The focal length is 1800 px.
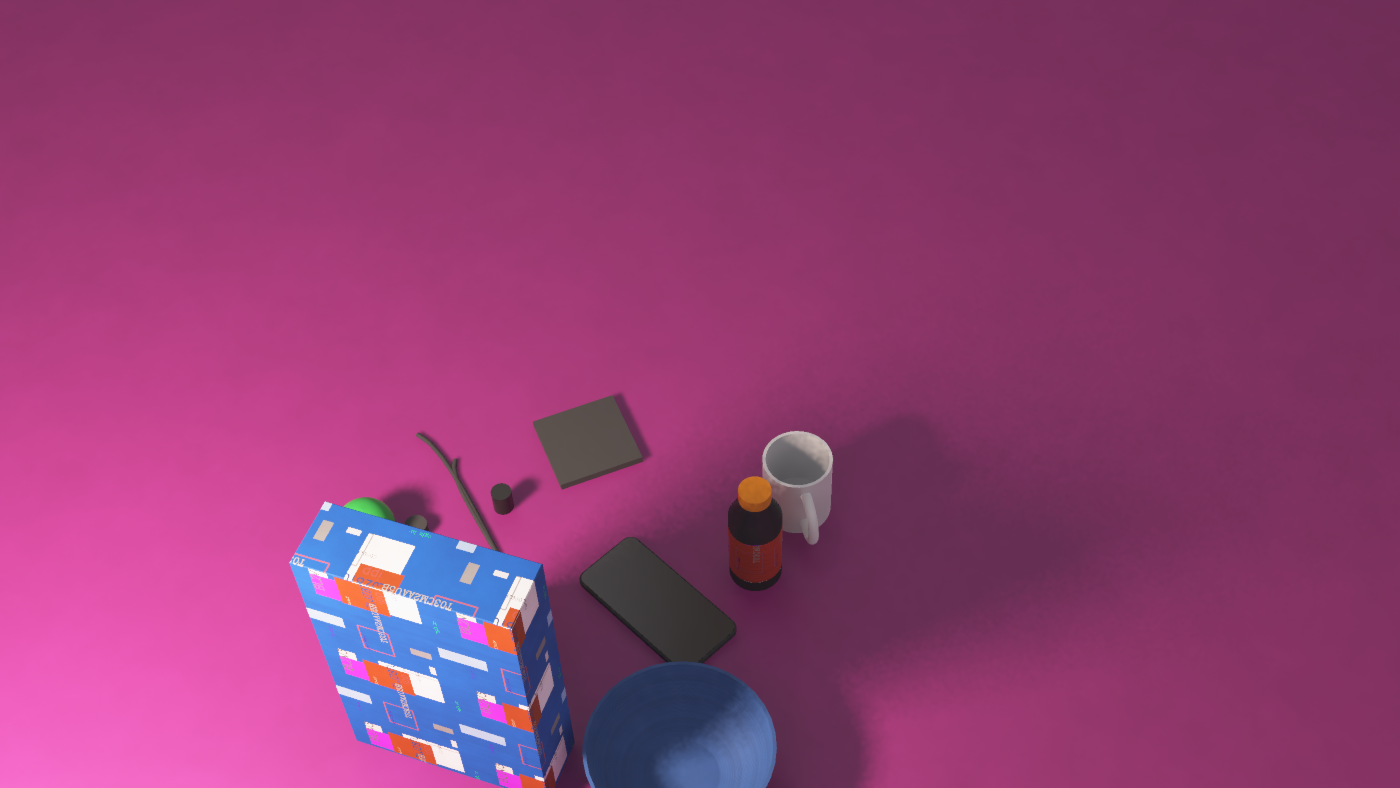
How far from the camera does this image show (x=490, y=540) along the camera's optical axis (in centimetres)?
173.3

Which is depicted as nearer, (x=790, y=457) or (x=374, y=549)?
(x=374, y=549)

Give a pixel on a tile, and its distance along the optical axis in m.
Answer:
(587,442), 1.799 m

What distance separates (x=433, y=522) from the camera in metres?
1.754

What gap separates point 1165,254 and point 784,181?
42.6 centimetres

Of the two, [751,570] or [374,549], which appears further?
[751,570]

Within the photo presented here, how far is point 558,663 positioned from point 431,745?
0.523ft

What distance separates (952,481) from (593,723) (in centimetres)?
44.7

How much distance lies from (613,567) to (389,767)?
279 mm

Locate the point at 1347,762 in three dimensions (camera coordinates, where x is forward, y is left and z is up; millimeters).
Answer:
(1566, -564, -321)

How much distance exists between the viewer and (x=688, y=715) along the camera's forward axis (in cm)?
160.0

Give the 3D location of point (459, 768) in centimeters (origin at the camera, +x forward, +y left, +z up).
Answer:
(157.6, 21.1, -32.8)

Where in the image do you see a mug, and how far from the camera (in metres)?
(800,468), 1.757 metres

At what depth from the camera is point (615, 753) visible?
1.574 meters

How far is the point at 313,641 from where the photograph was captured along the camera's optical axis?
167.4 cm

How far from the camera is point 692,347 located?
1.883 metres

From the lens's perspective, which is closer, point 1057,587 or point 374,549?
point 374,549

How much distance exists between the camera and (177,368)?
1886mm

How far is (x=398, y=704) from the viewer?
1.516 metres
